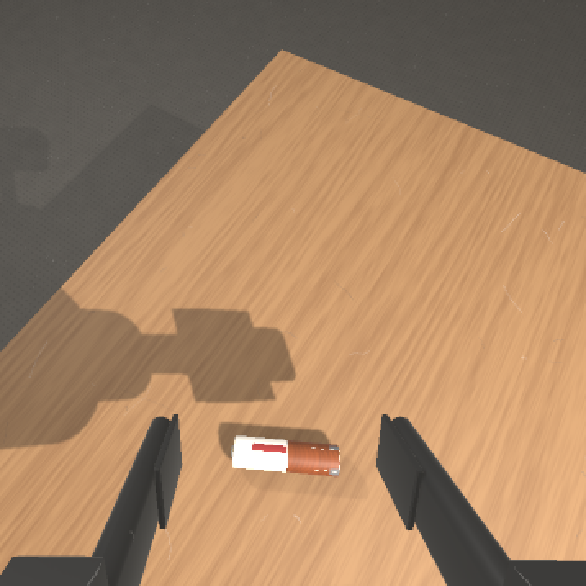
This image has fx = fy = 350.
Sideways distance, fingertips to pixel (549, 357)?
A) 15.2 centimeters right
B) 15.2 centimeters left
A
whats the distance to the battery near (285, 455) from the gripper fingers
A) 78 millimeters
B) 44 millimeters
B
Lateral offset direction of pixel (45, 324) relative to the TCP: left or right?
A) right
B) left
B
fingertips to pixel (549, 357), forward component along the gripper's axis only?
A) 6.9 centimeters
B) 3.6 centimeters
A
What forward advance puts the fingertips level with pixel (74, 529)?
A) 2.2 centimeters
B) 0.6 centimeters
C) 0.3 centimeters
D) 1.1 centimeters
A
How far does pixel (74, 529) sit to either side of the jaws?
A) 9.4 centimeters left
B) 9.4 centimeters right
A
